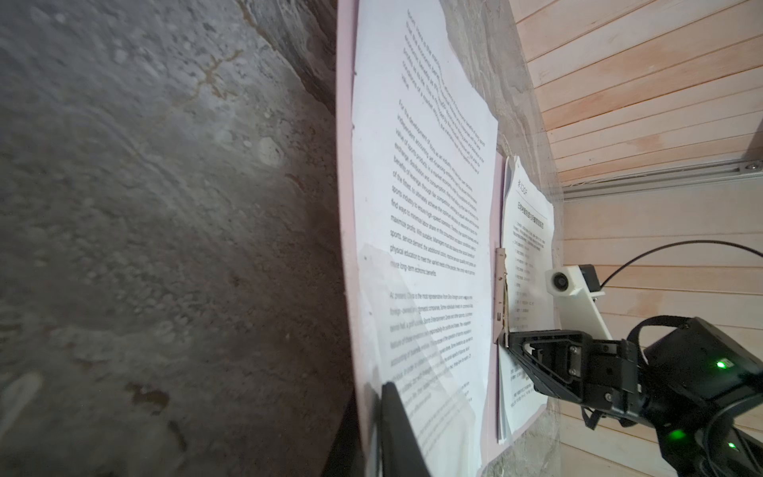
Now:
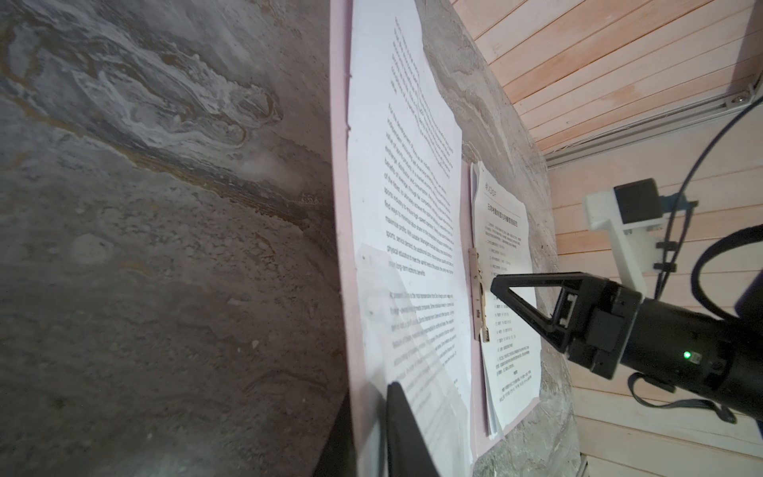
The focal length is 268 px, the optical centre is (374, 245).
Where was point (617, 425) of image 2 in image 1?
[599, 457]
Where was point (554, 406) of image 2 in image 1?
[547, 425]
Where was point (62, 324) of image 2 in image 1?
[247, 210]
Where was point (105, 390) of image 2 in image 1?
[267, 281]
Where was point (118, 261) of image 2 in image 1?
[287, 168]
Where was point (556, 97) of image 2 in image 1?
[586, 133]
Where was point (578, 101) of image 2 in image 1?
[605, 140]
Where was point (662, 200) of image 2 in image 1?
moved
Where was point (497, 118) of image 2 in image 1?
[535, 140]
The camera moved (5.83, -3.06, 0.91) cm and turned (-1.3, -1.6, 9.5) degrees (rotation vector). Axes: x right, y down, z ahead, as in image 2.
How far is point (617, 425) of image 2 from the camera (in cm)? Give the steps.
Same point in image 1: (599, 457)
Lens distortion: small, but non-square pixels can throw off triangulation
Depth ≈ 62.2 cm
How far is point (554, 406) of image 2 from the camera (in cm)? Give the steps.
Same point in image 1: (547, 425)
Lens distortion: small, but non-square pixels can throw off triangulation
Depth ≈ 50.1 cm
